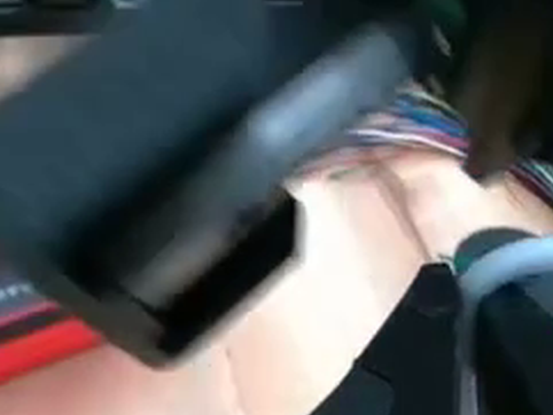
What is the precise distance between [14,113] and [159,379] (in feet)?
1.044

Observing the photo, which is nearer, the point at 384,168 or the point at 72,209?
the point at 72,209

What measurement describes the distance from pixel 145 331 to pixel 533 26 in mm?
60

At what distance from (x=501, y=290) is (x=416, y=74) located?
0.031 meters

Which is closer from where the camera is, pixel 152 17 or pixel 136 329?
pixel 152 17

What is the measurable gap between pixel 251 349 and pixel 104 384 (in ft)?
0.233

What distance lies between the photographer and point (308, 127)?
92 mm

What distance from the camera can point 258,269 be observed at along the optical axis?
118mm

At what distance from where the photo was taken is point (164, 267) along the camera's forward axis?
89 millimetres

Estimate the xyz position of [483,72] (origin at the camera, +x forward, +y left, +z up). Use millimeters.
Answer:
(96, -28, 18)

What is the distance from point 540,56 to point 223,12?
0.039m

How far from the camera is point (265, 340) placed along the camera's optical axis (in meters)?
0.395

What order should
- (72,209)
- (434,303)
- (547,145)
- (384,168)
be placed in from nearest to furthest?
(72,209) < (434,303) < (547,145) < (384,168)

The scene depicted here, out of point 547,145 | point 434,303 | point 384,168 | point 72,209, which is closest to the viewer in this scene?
point 72,209

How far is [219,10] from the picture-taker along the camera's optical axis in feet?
0.247

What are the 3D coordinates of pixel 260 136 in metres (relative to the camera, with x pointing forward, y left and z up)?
(0.089, 0.002, 0.008)

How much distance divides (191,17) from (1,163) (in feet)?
0.073

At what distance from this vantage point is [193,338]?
0.113m

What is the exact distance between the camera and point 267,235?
11.7cm

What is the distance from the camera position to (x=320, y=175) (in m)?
0.485

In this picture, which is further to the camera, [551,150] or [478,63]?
[551,150]

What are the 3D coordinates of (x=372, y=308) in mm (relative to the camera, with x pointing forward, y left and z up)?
(414, -55, -56)

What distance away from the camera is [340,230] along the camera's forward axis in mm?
454
